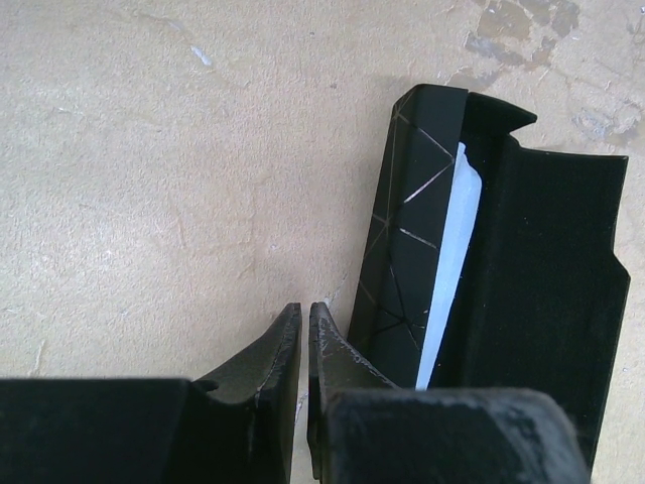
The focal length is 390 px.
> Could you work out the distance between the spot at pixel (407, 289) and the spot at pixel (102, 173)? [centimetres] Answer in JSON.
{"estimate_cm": 11.9}
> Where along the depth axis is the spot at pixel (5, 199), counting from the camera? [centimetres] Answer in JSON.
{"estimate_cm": 13.5}
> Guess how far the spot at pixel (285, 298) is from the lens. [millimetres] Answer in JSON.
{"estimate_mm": 161}
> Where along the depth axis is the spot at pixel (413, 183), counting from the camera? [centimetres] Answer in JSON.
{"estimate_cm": 14.5}
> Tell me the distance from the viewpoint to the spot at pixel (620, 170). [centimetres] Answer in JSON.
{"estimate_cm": 17.5}
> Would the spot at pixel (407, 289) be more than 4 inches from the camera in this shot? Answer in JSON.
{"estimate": true}
